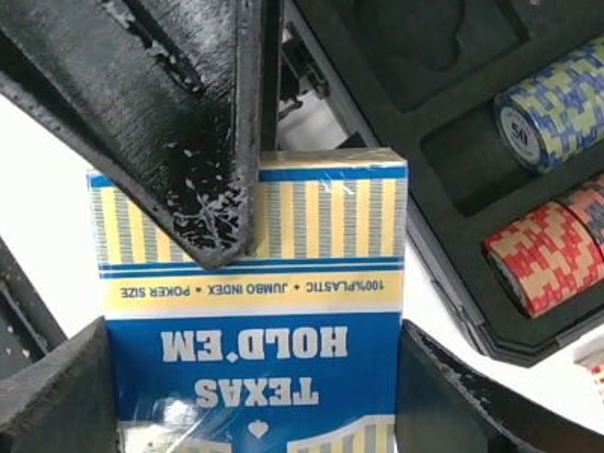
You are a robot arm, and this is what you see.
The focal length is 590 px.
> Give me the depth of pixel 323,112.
I'd say 29.6 cm.
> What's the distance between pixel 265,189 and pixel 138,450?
Roughly 6.7 cm.
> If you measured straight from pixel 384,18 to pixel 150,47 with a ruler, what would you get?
About 20.8 cm apart.
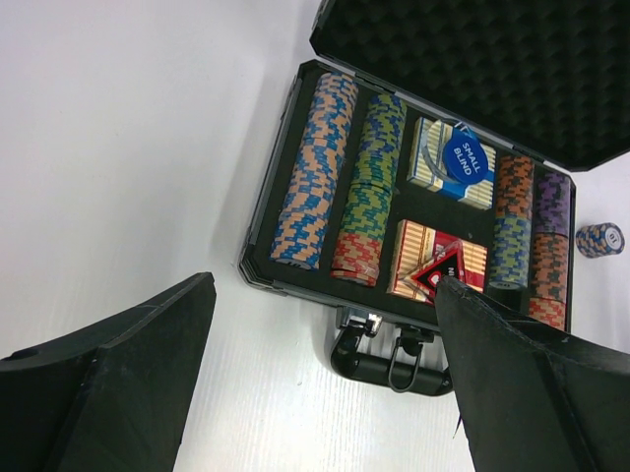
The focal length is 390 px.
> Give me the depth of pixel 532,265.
I'd say 38.2 cm.
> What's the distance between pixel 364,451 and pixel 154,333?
Roughly 30.5 cm.
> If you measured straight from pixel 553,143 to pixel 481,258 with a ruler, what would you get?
About 16.9 cm apart.
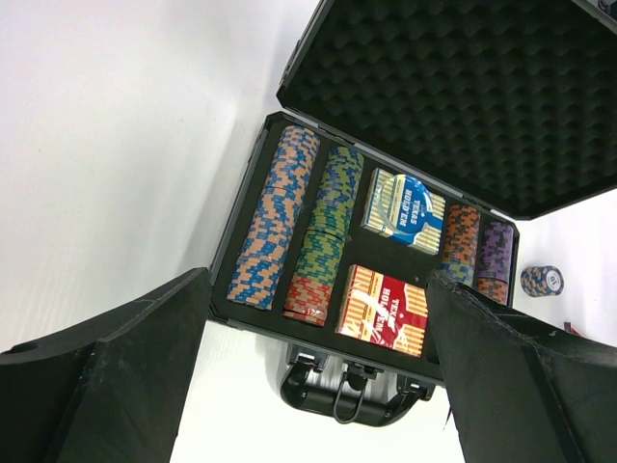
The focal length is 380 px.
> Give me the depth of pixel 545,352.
I'd say 7.2 cm.
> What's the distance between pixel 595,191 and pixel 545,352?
Roughly 40.0 cm.
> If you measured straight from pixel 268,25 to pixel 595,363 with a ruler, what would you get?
About 48.0 cm apart.
